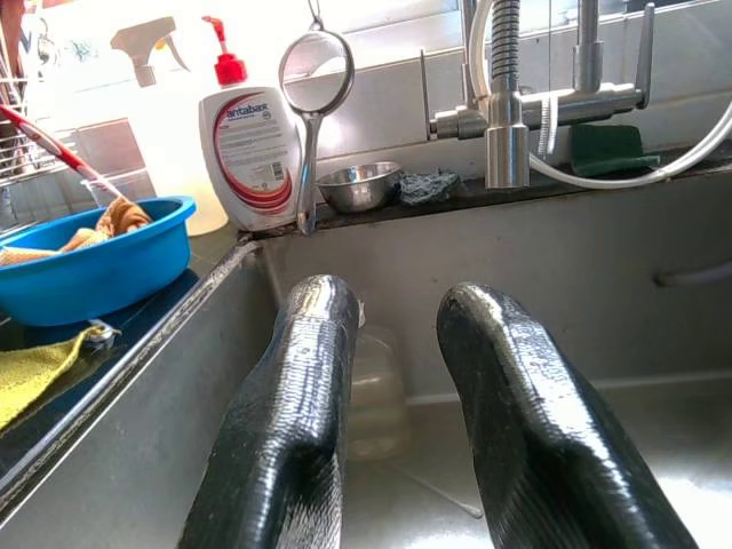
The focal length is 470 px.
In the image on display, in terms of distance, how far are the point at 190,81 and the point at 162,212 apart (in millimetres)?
128

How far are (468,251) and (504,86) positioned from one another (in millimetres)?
219

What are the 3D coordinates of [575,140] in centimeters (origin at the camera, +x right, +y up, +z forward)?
(19.8, 12.8, 43.7)

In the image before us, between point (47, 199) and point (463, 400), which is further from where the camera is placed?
point (47, 199)

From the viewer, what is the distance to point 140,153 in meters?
0.48

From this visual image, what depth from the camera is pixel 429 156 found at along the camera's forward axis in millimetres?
460

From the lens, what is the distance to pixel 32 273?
28.6 cm

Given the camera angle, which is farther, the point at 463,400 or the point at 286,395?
the point at 463,400

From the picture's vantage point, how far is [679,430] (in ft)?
1.43

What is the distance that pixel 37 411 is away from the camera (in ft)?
0.74

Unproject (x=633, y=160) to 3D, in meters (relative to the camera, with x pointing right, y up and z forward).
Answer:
(0.231, 0.098, 0.397)

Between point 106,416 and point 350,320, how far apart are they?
0.666 feet

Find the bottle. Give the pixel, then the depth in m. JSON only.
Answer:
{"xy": [379, 388], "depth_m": 0.446}

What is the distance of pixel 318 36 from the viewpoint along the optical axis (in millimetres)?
433

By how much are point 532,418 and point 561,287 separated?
0.43 metres

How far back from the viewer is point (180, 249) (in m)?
0.35

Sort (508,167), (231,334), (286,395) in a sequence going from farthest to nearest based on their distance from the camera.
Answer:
1. (231,334)
2. (508,167)
3. (286,395)

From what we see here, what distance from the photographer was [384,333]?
0.45m
